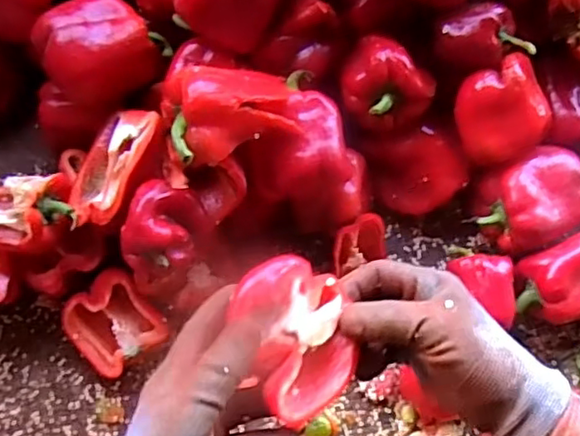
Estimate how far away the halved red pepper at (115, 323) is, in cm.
64.5
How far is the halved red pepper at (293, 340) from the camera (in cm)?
36.9
